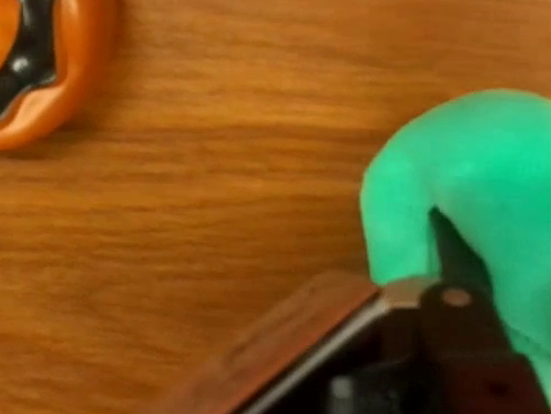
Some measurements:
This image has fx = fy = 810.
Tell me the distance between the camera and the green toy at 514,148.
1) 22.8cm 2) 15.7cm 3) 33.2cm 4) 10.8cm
2
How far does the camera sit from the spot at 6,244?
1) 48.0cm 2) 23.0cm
2
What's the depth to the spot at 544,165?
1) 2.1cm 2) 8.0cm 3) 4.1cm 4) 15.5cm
4
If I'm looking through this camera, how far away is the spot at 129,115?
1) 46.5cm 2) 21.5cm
2
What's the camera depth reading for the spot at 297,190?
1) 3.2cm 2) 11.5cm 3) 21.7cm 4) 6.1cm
3
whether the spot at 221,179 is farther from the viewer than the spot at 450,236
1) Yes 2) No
1
